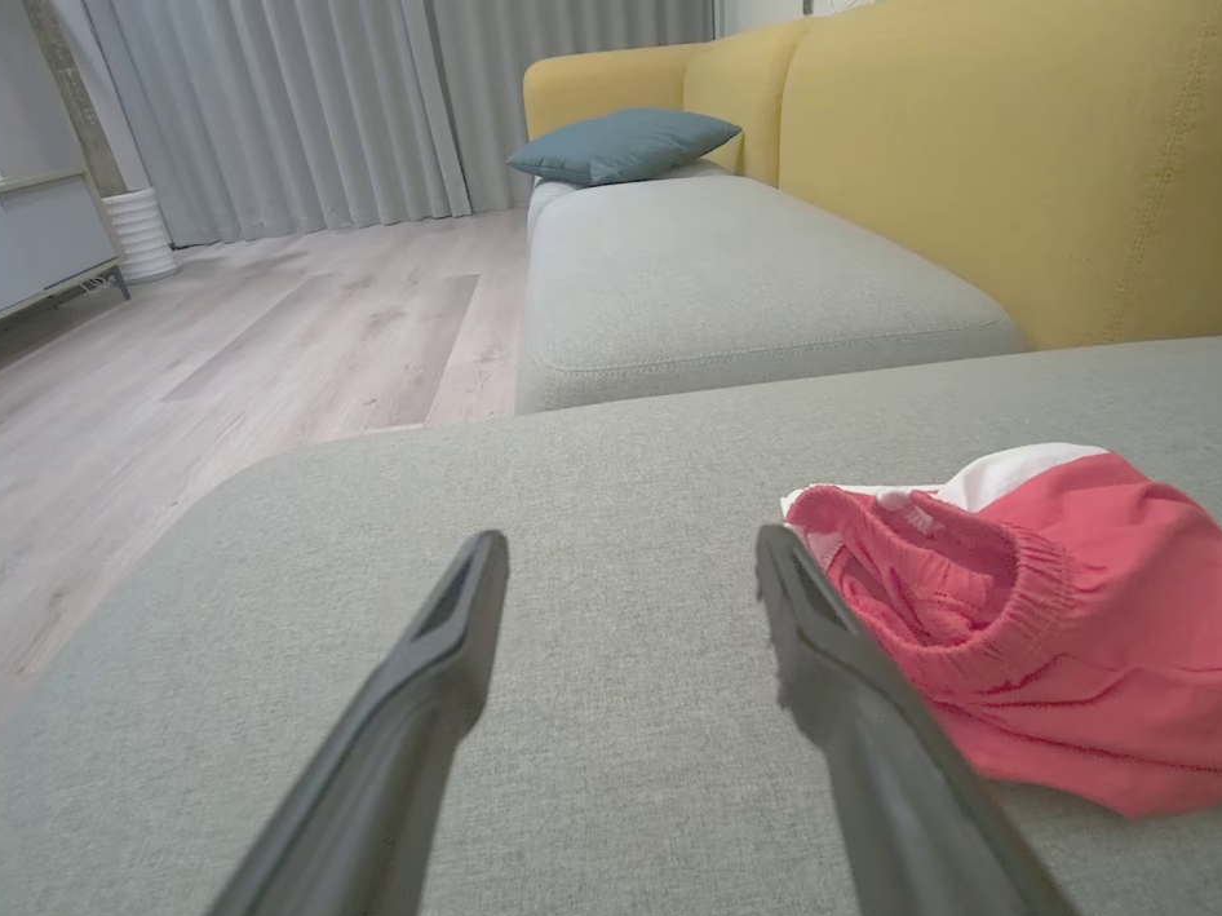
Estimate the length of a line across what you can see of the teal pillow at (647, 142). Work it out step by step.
Physical size ≈ 64.9 cm
Endpoints: (510, 159), (741, 132)
Size in the image = √((741 − 510)² + (159 − 132)²) = 233 px
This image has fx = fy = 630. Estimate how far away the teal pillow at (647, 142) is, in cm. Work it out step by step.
Depth = focal length × physical size / size in the image = 630 × 64.9 / 233 = 175.5 cm
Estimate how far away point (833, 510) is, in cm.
25.6
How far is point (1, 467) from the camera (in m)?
1.338
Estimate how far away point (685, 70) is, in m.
2.477
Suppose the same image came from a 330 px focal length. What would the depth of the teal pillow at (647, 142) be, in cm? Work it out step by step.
Depth = focal length × physical size / size in the image = 330 × 64.9 / 233 = 91.9 cm
